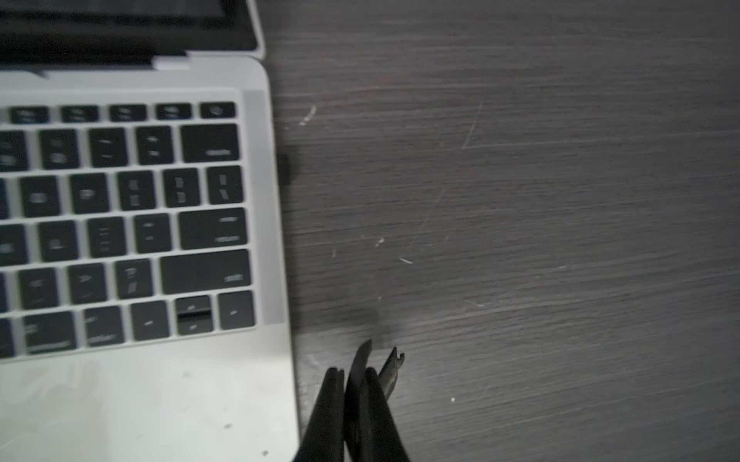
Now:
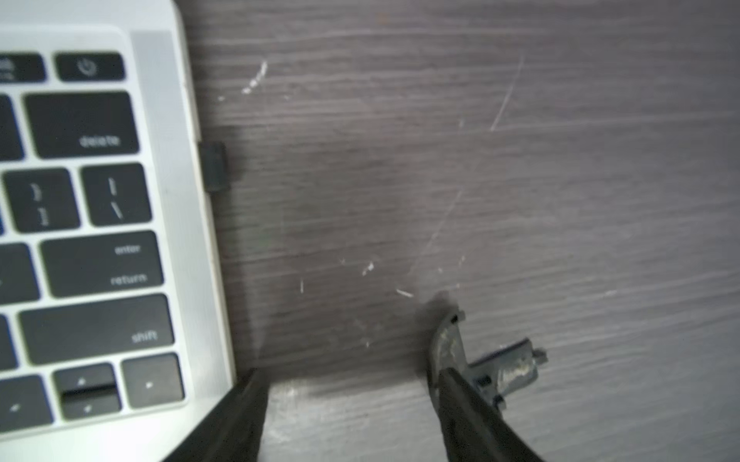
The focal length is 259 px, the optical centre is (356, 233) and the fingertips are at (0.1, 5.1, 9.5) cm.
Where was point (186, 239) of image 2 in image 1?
[264, 214]
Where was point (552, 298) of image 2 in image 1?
[516, 270]
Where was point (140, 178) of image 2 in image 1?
[239, 174]
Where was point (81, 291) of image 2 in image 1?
[198, 245]
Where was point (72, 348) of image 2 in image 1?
[188, 284]
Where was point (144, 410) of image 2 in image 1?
[228, 331]
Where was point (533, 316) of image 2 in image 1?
[502, 283]
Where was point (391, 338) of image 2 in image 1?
[396, 294]
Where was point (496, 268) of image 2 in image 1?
[473, 245]
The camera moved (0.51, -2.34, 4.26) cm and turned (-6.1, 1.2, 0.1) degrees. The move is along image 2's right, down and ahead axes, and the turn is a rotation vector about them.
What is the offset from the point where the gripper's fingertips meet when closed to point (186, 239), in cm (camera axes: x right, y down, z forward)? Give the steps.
Same point in image 1: (264, 214)
Lens distortion: small
Without the rotation = (264, 214) rotated by (6.1, -1.2, -0.1) degrees = (256, 186)
Disparity in x = 256 - 186 = 70 px
Pixels from centre = 256 - 356 = -100 px
Depth = (focal length · move right - pixels from centre · move ahead) / disparity = (259 · 0.51 - (-100) · 4.26) / 70 = (132.09 - (-426)) / 70 = 558.09 / 70 = 8.0 cm
Right of the camera = (x - centre x) · depth / focal length = (186 - 356) · 8.0 / 259 = -5.3 cm
Down from the camera = (y - centre y) · depth / focal length = (239 - 233) · 8.0 / 259 = 0.2 cm
Offset = (right, down, depth) - fingertips = (-5.3, 0.2, 8.0) - (0.1, 5.1, 9.5) = (-5.4, -4.9, -1.5) cm
Between the fingers? no
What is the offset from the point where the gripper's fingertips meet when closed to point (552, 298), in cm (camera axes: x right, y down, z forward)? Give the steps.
Same point in image 1: (516, 270)
Lens distortion: small
Without the rotation = (516, 270) rotated by (6.1, -1.2, -0.1) degrees = (507, 242)
Disparity in y = 242 - 298 = -56 px
Pixels from centre = 242 - 233 = 9 px
Depth = (focal length · move down - pixels from centre · move ahead) / disparity = (259 · (-2.34) - 9 · 4.26) / (-56) = (-606.06 - 38.34) / (-56) = -644.4 / (-56) = 11.5 cm
Right of the camera ≈ 8.7 cm
Down from the camera ≈ 2.7 cm
Offset = (right, down, depth) - fingertips = (8.7, 2.7, 11.5) - (0.1, 5.1, 9.5) = (8.6, -2.4, 2.0) cm
Between the fingers? no
